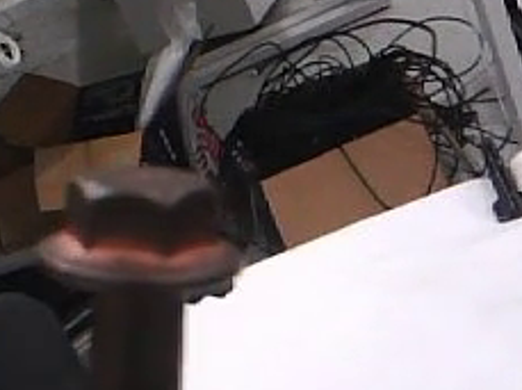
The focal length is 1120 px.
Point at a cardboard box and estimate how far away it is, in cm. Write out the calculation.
Location: (390, 167)
Opposite edges: (273, 216), (433, 149)
Span in the image = √((433 - 273)² + (216 - 149)²) = 173 px
Actual span ≈ 30.0 cm
Distance from the camera = focal length · actual span / span in the image = 1120 · 30.0 / 173 = 194.2 cm
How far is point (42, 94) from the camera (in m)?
2.270
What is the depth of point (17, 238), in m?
2.325
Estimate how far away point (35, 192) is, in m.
2.264
